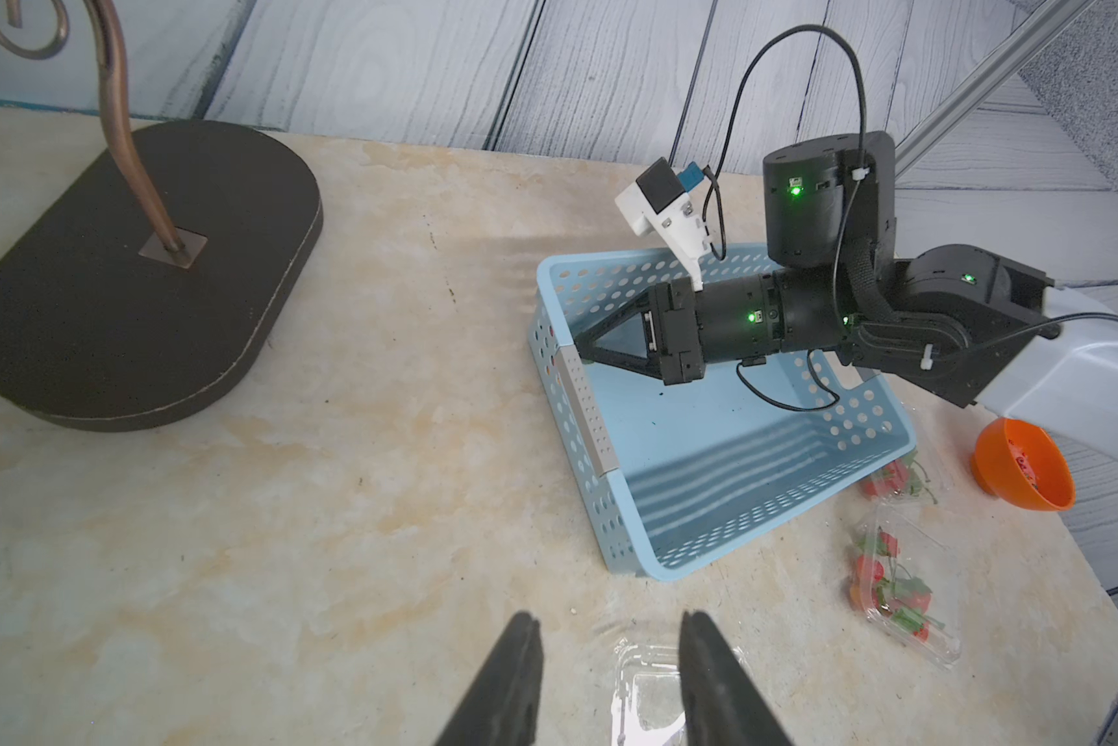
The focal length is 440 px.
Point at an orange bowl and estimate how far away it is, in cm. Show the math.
Position in the image: (1018, 463)
Edge pixels: (975, 447), (1073, 482)
Apparent size = √((1073 − 975)² + (482 − 447)²) = 104 px
Real size ≈ 11.3 cm
Distance from the camera = focal length × real size ÷ apparent size = 440 × 11.3 ÷ 104 = 47.8 cm
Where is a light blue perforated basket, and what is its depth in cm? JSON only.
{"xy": [698, 465], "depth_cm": 36.9}
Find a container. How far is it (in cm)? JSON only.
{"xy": [906, 571], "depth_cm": 40.2}
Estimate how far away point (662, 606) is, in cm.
31.1
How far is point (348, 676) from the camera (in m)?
0.231
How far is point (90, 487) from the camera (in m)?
0.219
